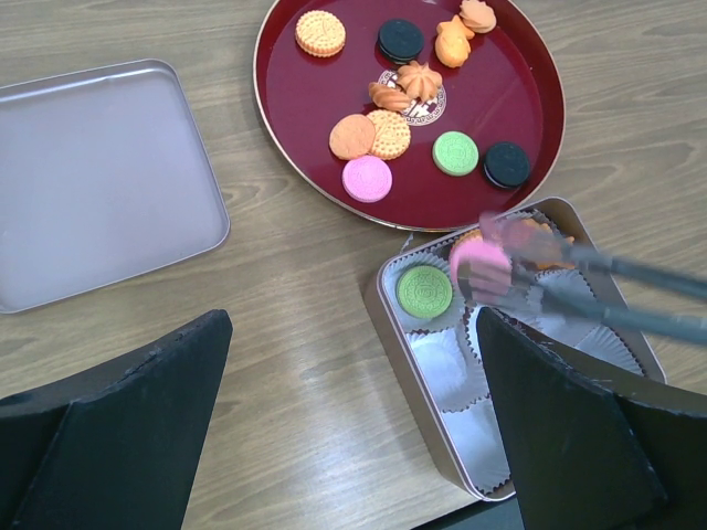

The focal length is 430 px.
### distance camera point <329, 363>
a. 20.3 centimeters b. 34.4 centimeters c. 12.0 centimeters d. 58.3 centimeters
b. 34.4 centimeters

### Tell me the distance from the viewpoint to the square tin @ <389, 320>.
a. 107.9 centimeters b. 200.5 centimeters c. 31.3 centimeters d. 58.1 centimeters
c. 31.3 centimeters

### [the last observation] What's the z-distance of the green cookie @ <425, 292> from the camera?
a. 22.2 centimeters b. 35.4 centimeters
b. 35.4 centimeters

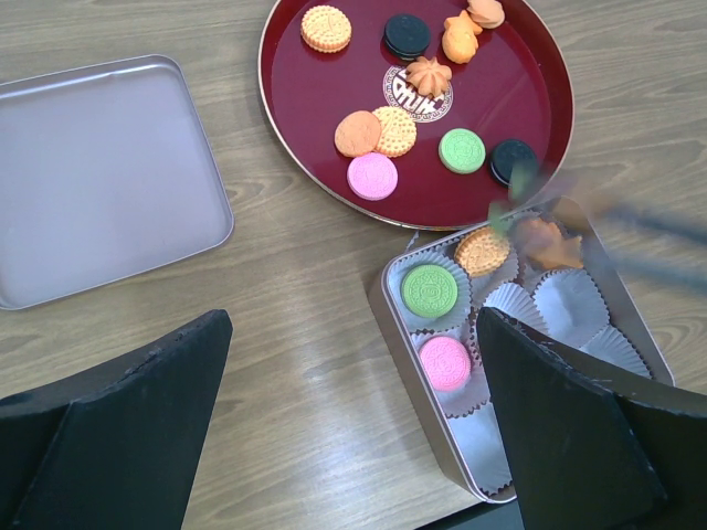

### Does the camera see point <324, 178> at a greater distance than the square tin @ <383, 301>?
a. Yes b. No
a. Yes

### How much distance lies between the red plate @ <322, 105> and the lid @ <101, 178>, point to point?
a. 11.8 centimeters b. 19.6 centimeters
b. 19.6 centimeters

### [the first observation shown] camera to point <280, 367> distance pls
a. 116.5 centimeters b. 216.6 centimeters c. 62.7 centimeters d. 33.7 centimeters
d. 33.7 centimeters

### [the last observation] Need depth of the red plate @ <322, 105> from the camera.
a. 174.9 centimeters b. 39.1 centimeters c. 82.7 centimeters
b. 39.1 centimeters

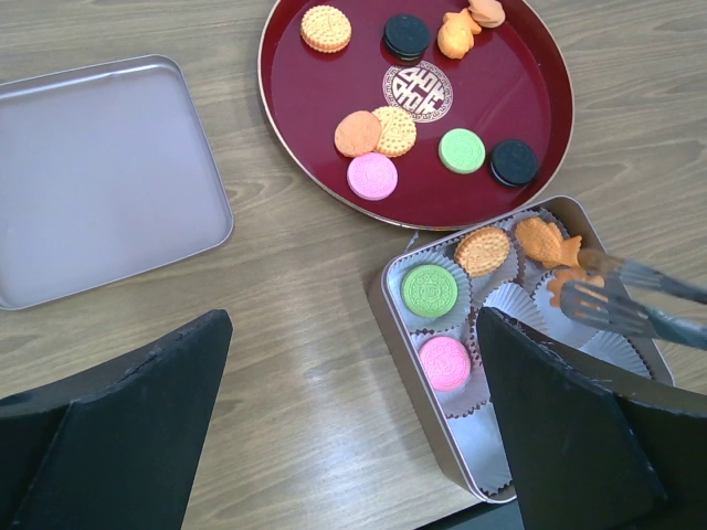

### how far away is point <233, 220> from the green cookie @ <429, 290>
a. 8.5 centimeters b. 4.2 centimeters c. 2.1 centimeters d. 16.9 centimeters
d. 16.9 centimeters

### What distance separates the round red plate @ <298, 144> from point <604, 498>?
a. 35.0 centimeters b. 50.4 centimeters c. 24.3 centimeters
a. 35.0 centimeters

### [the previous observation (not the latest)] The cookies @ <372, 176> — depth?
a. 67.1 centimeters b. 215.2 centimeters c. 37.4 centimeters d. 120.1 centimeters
c. 37.4 centimeters

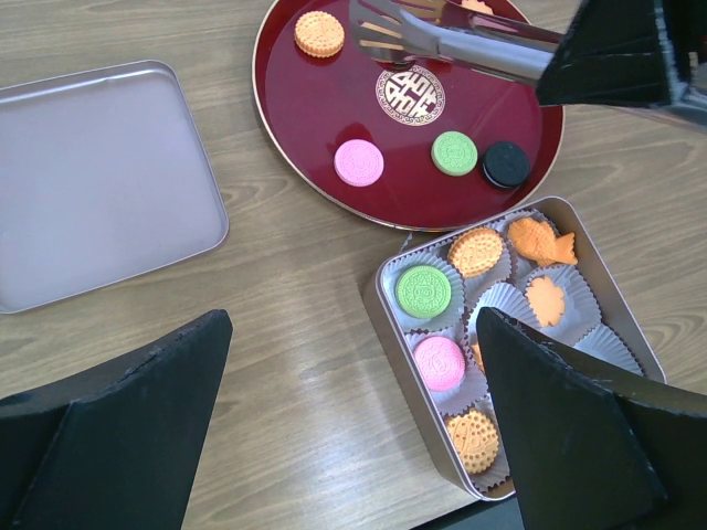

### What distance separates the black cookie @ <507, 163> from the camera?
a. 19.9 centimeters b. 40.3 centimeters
b. 40.3 centimeters

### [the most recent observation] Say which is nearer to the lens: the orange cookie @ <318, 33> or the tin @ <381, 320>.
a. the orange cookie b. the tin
b. the tin

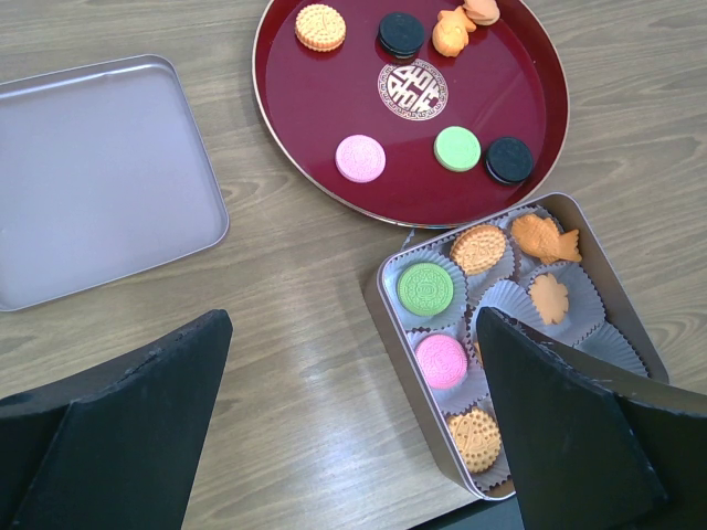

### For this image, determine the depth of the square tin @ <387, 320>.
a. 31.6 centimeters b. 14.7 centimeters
a. 31.6 centimeters

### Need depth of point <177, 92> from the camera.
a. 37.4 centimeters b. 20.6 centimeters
a. 37.4 centimeters

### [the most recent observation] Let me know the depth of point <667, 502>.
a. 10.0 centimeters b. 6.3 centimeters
b. 6.3 centimeters

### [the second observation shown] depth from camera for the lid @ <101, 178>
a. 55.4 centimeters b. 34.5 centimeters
b. 34.5 centimeters

